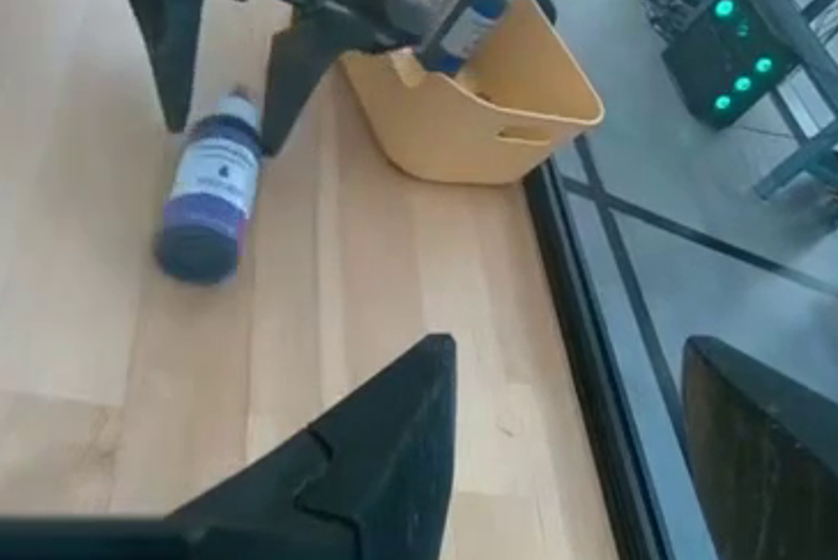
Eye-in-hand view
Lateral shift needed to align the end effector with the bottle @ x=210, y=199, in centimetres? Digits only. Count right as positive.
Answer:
-12.7
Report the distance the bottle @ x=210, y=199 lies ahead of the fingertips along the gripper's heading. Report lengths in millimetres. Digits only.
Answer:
200
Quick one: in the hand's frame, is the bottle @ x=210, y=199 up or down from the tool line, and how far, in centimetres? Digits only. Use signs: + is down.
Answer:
2.9
